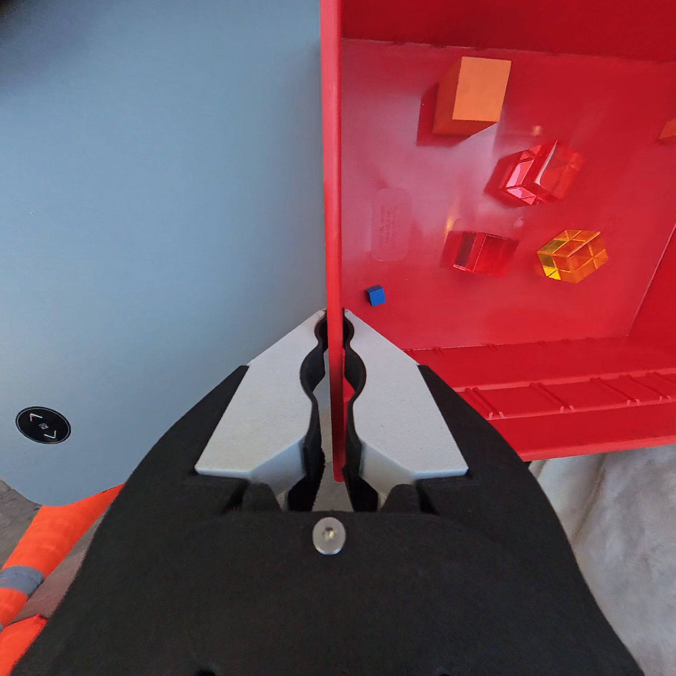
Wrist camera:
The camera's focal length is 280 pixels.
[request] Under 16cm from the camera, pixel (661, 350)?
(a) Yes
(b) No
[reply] (b) No
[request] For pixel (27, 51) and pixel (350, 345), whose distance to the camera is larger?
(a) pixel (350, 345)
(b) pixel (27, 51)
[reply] (b) pixel (27, 51)
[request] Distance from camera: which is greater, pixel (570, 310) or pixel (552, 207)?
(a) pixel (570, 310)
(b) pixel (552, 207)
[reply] (a) pixel (570, 310)
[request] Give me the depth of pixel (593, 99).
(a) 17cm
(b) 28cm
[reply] (a) 17cm
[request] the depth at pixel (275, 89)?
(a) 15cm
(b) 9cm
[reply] (a) 15cm
